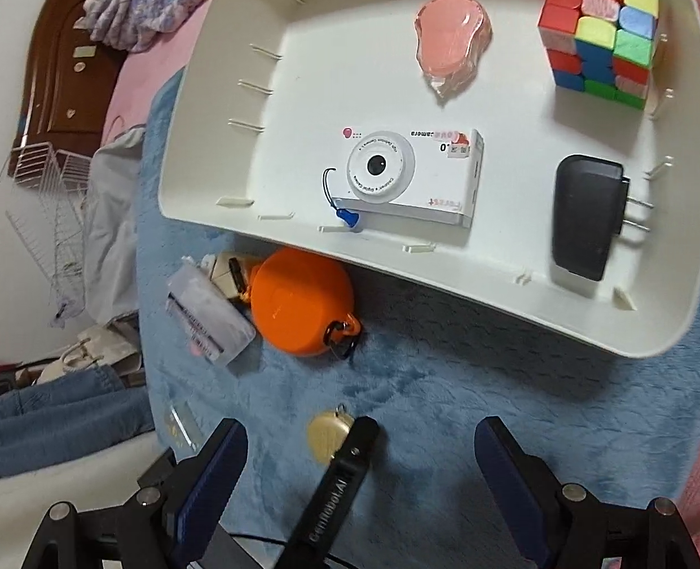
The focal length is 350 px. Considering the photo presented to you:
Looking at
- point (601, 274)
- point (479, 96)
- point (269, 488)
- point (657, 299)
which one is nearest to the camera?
point (657, 299)

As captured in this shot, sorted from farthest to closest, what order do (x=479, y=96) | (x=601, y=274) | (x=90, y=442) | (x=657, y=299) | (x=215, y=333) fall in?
1. (x=90, y=442)
2. (x=215, y=333)
3. (x=479, y=96)
4. (x=601, y=274)
5. (x=657, y=299)

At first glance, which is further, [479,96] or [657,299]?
[479,96]

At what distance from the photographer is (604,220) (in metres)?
0.127

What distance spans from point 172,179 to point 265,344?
0.161 m

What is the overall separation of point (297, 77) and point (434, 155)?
160 mm

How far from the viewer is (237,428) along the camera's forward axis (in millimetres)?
99

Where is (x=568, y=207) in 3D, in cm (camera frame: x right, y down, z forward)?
(10.2, -4.0, 13.9)

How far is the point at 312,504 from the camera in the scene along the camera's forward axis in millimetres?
133

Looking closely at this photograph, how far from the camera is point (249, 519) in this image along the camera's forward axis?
354mm

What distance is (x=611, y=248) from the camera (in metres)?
0.141

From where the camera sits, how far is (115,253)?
79.7 cm

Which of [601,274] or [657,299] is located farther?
[601,274]

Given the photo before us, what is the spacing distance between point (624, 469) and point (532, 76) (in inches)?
9.18

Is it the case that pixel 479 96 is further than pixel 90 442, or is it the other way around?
pixel 90 442

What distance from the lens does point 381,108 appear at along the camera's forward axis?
21.5 cm

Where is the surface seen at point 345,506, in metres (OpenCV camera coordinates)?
(-0.003, 0.101, 0.136)

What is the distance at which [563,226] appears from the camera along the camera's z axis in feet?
0.466

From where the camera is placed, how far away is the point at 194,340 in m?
0.295

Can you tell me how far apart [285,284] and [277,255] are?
21 millimetres

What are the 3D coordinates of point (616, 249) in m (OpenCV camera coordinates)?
(0.134, -0.023, 0.139)

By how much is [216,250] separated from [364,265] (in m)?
0.247

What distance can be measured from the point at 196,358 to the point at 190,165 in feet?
0.751
